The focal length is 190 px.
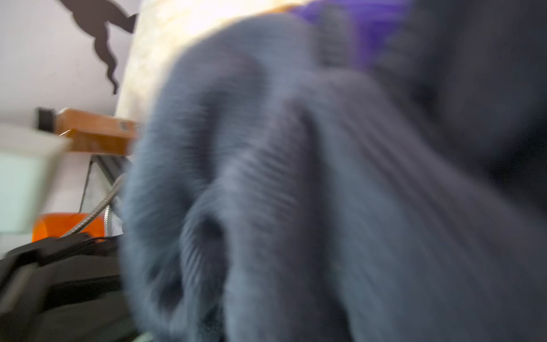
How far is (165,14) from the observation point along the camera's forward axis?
0.284 meters

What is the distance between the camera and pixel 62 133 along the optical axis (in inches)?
9.27

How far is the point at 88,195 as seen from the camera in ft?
1.388

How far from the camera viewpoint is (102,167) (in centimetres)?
38.1

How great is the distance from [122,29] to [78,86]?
132 millimetres

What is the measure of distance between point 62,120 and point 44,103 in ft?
0.609

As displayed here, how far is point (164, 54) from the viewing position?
10.99 inches

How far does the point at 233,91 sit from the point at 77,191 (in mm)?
571

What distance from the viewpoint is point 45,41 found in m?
0.310

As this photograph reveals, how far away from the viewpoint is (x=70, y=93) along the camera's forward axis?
0.357m

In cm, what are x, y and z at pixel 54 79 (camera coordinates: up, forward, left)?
(14.1, 33.5, 37.4)

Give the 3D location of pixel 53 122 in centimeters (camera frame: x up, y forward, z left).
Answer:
(4.9, 23.0, 25.8)

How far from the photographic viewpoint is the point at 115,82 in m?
0.397

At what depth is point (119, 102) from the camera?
359 millimetres

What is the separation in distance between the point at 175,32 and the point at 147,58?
7.8 centimetres

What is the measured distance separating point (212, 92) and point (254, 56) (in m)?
0.016

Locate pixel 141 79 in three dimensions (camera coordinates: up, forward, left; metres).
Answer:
(0.133, 0.316, 0.209)
